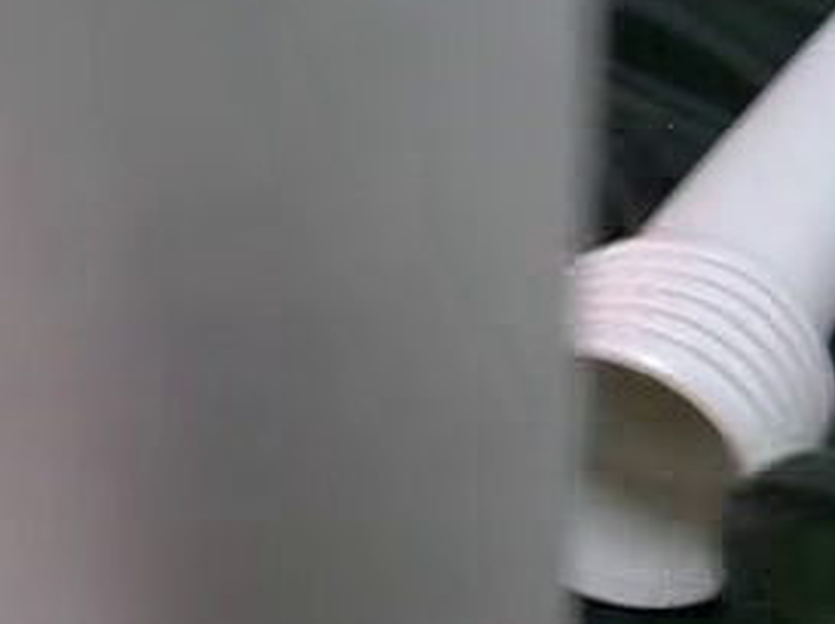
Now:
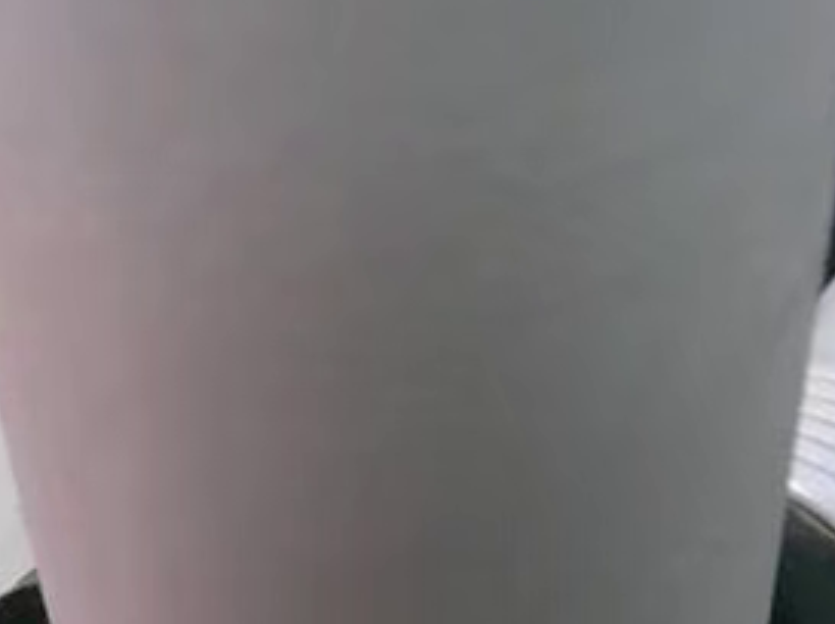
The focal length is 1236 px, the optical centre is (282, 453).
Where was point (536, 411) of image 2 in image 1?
[135, 42]
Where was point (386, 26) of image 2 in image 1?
out of view
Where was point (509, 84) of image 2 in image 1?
out of view
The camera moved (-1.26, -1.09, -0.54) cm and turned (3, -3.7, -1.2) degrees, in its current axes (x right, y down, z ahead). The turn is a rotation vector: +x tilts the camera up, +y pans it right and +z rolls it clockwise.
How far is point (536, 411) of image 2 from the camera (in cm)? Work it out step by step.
In image 1: (135, 42)
Lens distortion: small
With the camera's turn undone = (135, 42) rotated by (-3, 3.7, 1.2) degrees = (225, 113)
Shift in x = 225 − 536 = -311 px
Pixels from centre = 225 − 282 = -57 px
Depth = (focal length × move right − pixels from centre × move ahead) / shift = (1236 × (-1.26) − (-57) × (-0.54)) / (-311) = (-1557.36 − 30.78) / (-311) = -1588.14 / (-311) = 5.1 cm
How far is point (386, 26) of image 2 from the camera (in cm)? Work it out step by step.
In image 1: out of view, so can't triangulate
Estimated depth ≈ 4.5 cm
